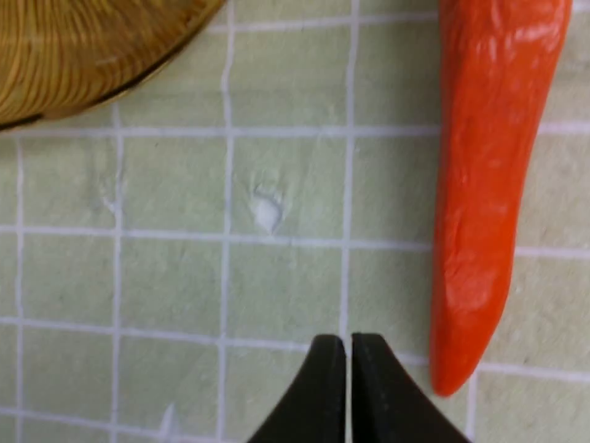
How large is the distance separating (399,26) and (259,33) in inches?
2.11

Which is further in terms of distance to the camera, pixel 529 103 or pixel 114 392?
pixel 114 392

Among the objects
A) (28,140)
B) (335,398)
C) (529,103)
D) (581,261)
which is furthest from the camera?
(28,140)

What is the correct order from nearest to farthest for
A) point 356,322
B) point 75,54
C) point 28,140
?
point 356,322 → point 75,54 → point 28,140

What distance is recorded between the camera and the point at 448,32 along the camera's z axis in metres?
0.166

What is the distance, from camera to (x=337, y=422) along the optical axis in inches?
3.19

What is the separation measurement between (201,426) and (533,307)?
0.450 feet

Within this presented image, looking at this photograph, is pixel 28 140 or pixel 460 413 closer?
pixel 460 413

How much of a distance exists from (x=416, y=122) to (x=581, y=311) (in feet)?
0.282

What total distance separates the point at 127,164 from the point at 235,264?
6.2cm

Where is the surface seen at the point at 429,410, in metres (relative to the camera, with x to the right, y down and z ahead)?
(0.020, 0.028, 0.083)

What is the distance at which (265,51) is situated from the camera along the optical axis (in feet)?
0.704

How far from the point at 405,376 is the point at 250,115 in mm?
146

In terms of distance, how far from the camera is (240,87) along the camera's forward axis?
218 millimetres

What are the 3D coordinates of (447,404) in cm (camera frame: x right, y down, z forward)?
(5.5, 6.6, 19.8)

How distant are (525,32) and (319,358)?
4.33 inches

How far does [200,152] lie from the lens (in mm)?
225

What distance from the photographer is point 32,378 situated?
0.252 meters

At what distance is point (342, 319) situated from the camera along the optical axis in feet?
0.685

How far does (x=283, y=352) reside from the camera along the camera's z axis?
8.52 inches

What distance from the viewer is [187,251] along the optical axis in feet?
0.747

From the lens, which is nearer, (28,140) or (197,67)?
(197,67)

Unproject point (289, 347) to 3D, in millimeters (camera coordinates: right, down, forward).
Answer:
(-2, 49, 216)
